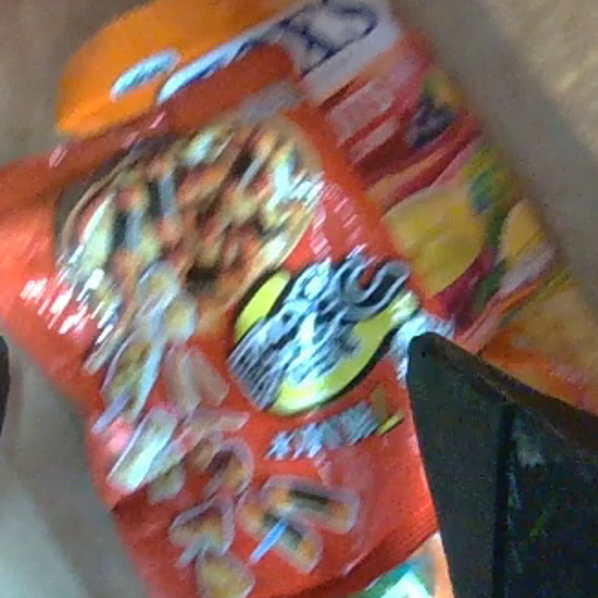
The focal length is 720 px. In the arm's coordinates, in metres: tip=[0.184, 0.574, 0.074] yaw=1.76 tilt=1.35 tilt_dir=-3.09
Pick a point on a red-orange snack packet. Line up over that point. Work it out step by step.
Red-orange snack packet: at (193, 266)
Spot straight below the gripper: (123, 391)
Offset right in the picture ≈ 0.011 m
Offset up in the picture ≈ 0.030 m
Picture right, in the arm's axes = (cos(yaw), sin(yaw)) = (cos(1.76), sin(1.76)) = (-0.188, 0.982)
Picture up, in the arm's axes = (-sin(yaw), cos(yaw)) = (-0.982, -0.188)
Move = offset right × picture right + offset up × picture up = 0.011 × (-0.188, 0.982) + 0.030 × (-0.982, -0.188) = (-0.032, 0.005) m
New position = tip + move = (0.184, 0.574) + (-0.032, 0.005) = (0.152, 0.579) m
Distance to move = √((-0.032)² + 0.005²) = 0.032 m
Lined up to begin with (within 0.02 m)? 0.032 ≥ 0.02, so no
